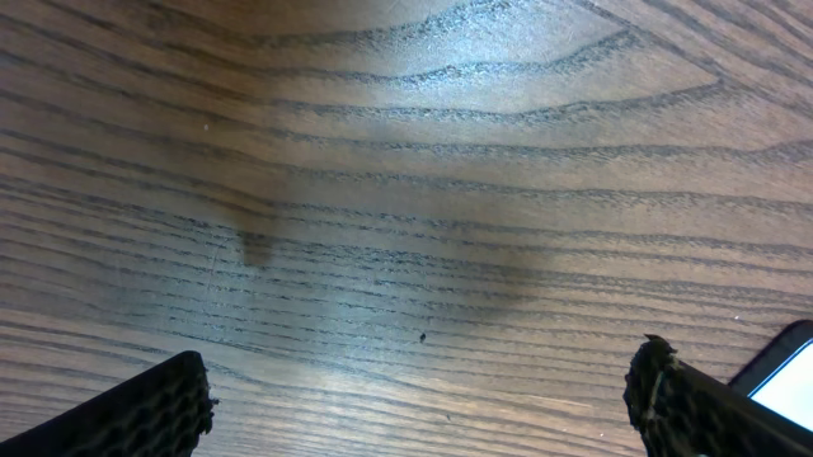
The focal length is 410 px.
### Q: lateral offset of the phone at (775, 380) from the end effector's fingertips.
5.7 in to the right

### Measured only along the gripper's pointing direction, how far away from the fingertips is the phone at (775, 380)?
1.9 in

